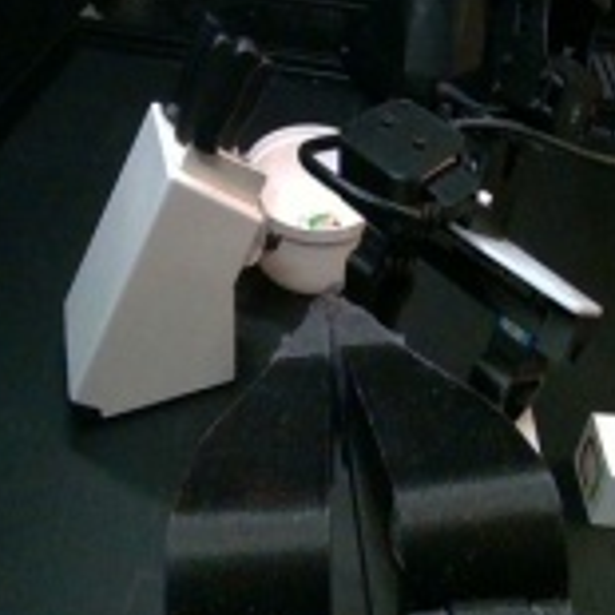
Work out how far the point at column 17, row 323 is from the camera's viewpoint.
48.3 centimeters
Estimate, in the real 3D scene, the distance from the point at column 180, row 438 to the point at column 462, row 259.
22.0 centimeters
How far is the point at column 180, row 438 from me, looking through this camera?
43.2 centimeters
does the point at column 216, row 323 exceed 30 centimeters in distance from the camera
yes
